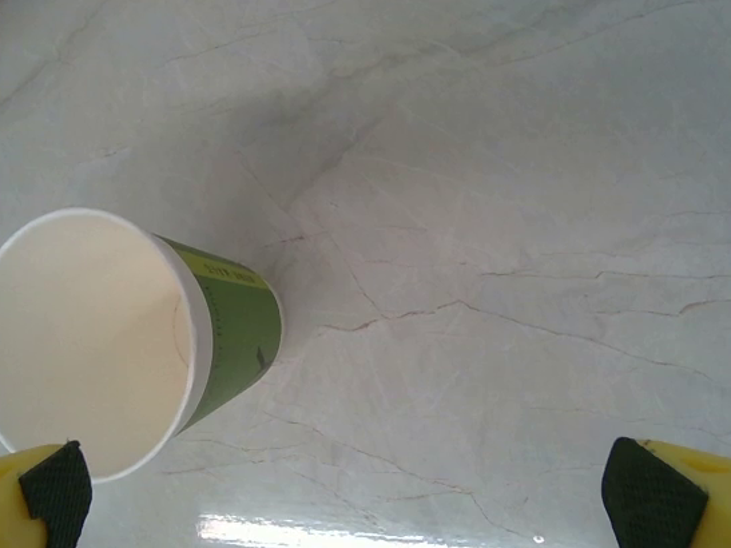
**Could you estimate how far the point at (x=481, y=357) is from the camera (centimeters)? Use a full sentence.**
From the viewpoint of this photo, the point at (x=481, y=357) is 24.1 centimeters away.

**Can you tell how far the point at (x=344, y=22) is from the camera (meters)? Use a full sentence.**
The distance between the lens and the point at (x=344, y=22) is 0.263 meters.

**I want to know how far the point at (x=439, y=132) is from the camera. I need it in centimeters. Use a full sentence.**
The distance between the lens and the point at (x=439, y=132) is 25.0 centimeters.

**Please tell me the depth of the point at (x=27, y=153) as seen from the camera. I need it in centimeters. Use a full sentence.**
The z-distance from the camera to the point at (x=27, y=153) is 30.3 centimeters.

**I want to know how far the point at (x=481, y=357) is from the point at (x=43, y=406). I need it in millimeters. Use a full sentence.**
As the crow flies, the point at (x=481, y=357) to the point at (x=43, y=406) is 178 millimeters.

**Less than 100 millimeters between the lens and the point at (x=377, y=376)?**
no

